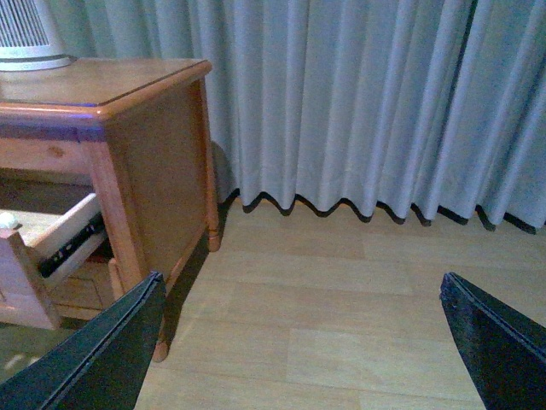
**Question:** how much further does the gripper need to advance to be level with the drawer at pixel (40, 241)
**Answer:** 24.7 cm

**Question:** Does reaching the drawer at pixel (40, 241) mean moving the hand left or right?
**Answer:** left

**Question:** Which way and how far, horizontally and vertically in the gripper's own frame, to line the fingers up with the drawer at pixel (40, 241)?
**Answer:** left: 28.3 cm; down: 16.2 cm

